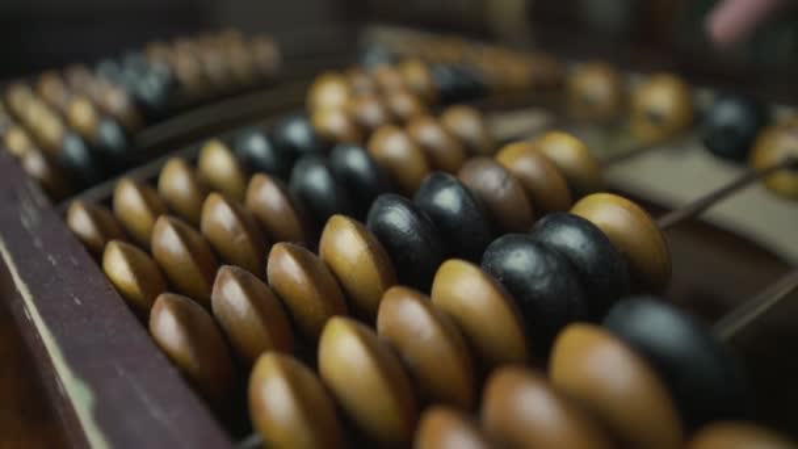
The brown bead at (428, 347) — depth? I need it in centimetres.
14.4 cm
The spot at pixel (196, 257) — depth? I need it in centimetres.
17.6 cm
The black bead at (683, 359) — depth? I need it in centimetres.
13.5 cm
The spot at pixel (452, 194) — depth? I need it in centimetres.
17.6 cm
The spot at pixel (70, 328) — depth? I need it in centimetres.
15.2 cm
The spot at pixel (697, 378) — depth? I need it in centimetres.
13.4 cm
